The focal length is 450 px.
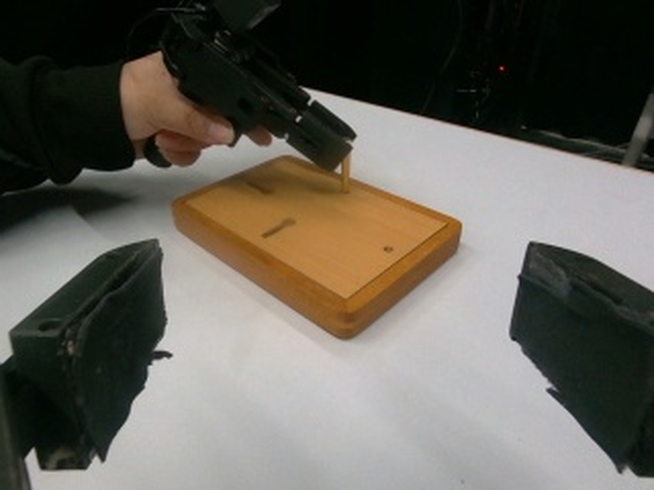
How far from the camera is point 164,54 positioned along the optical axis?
26.8 centimetres

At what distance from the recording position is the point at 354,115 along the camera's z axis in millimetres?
548

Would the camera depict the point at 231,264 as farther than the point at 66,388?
Yes

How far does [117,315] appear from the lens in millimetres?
72

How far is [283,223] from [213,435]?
0.146 meters

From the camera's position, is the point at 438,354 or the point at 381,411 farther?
the point at 438,354

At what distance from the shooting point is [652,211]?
353 millimetres

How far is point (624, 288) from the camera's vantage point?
3.05 inches

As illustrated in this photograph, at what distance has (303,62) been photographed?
4.709 feet

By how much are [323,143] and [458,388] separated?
0.568 ft

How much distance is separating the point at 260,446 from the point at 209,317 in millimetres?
88

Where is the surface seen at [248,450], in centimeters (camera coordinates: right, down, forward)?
(-3.3, 8.7, 18.6)

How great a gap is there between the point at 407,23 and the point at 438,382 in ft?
5.438

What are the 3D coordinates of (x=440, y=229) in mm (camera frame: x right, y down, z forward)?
(72, -10, 291)

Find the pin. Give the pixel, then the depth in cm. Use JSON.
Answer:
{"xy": [346, 172], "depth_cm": 32.6}

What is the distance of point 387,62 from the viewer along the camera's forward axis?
67.67 inches

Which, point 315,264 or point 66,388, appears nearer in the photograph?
point 66,388

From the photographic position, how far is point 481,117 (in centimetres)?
211.9
